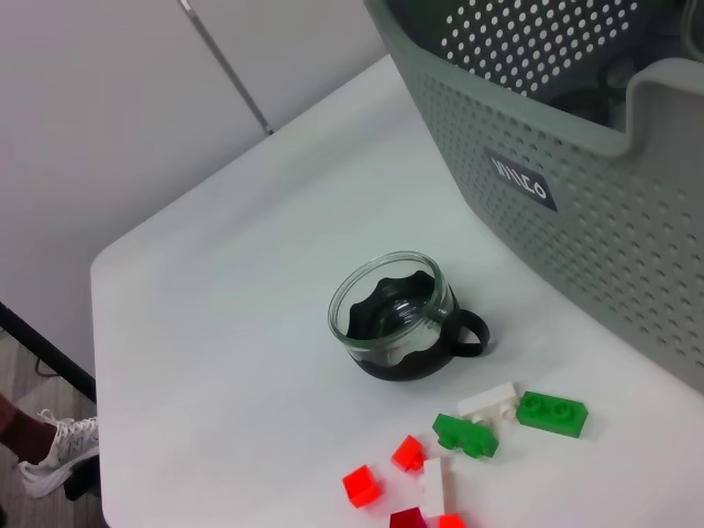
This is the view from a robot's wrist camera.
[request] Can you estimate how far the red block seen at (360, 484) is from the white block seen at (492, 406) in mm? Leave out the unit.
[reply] 82
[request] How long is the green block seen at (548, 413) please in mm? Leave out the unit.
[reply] 32
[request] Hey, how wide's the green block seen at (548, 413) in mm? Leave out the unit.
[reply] 17
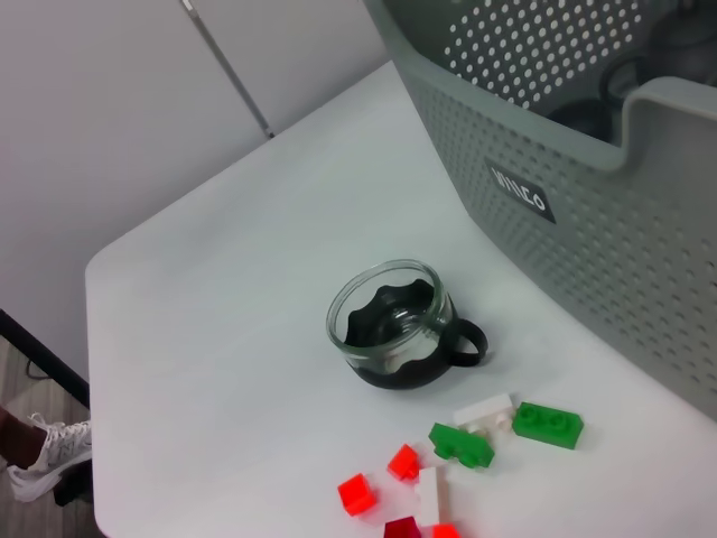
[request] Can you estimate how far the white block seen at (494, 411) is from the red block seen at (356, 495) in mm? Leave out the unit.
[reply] 85
